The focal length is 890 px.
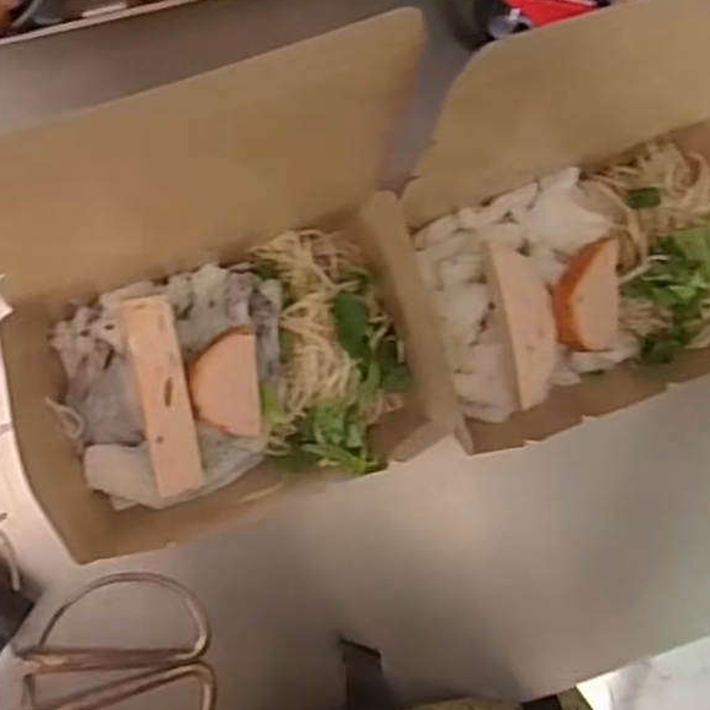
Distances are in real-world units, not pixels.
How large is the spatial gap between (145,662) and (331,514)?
32.3cm

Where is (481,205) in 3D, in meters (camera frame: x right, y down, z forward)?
(0.066, -0.080, 0.471)

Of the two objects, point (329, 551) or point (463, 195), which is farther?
point (329, 551)

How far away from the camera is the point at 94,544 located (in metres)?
0.402

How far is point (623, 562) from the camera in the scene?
67.9cm

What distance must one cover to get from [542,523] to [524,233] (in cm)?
31.2

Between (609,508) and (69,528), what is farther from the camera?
(609,508)

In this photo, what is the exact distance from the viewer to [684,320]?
477 mm

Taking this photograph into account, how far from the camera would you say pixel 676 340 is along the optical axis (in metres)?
0.480

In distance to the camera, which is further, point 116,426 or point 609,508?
point 609,508

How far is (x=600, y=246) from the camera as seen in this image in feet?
1.472

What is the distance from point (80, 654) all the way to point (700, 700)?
1.210 metres

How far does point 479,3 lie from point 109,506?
1.064 ft

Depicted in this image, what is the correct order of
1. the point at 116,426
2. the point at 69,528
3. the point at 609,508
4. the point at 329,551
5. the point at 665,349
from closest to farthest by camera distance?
the point at 69,528 → the point at 116,426 → the point at 665,349 → the point at 609,508 → the point at 329,551

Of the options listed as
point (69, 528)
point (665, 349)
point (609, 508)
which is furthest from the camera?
point (609, 508)

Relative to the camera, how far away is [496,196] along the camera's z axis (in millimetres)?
469

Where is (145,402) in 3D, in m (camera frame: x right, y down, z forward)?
(-0.099, 0.022, 0.411)

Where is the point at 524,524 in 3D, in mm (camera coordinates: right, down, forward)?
(129, 130, 716)

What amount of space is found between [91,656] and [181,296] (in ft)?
0.600

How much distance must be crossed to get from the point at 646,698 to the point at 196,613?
112.8 cm

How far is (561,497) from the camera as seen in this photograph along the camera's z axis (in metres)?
0.699

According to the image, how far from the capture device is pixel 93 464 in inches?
16.74

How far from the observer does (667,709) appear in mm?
1401
